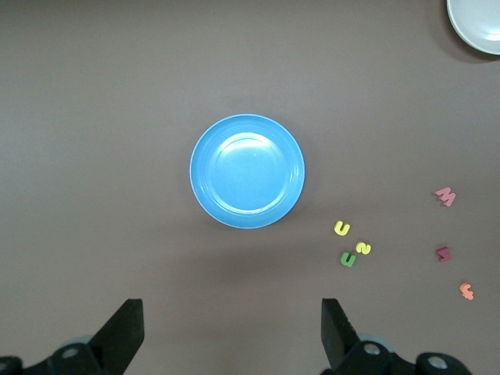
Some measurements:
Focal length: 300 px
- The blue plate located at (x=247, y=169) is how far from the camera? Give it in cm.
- 54 cm
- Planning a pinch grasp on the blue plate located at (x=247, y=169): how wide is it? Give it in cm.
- 20 cm
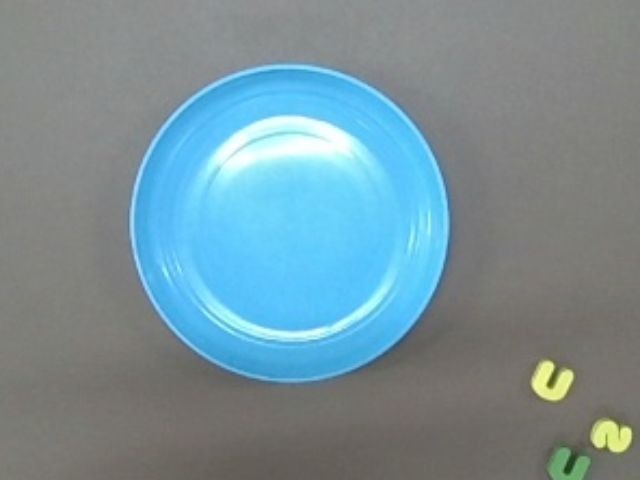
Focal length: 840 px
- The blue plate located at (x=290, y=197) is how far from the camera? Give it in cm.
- 54 cm
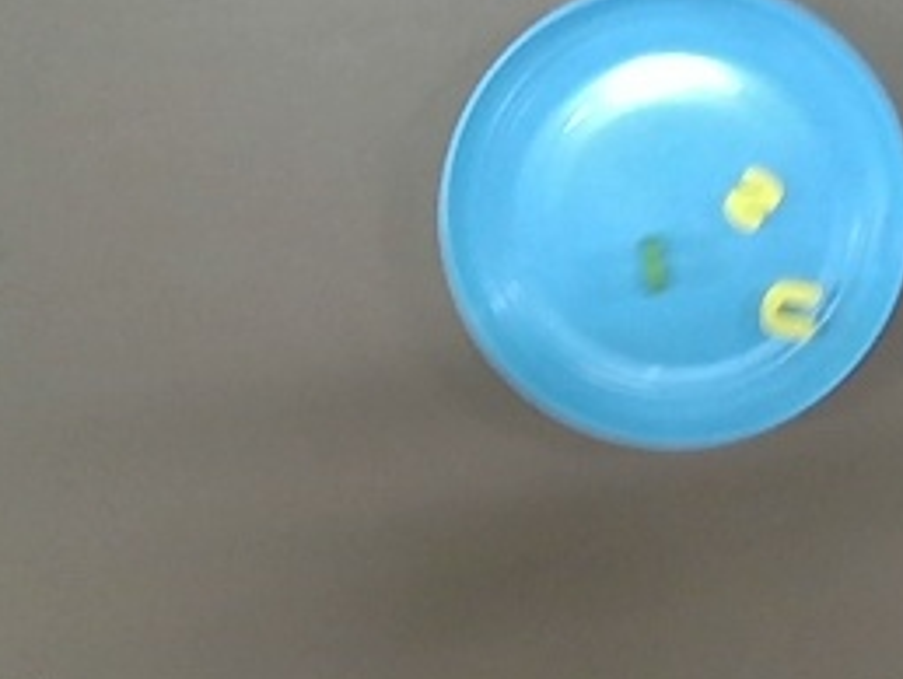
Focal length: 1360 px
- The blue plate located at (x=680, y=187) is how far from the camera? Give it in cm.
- 59 cm
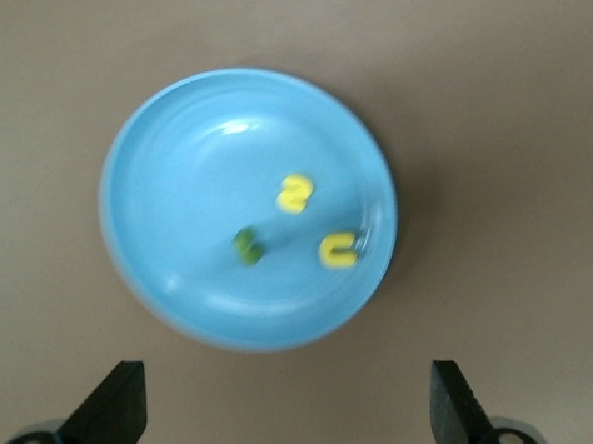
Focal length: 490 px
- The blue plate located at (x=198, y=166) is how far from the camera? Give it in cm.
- 34 cm
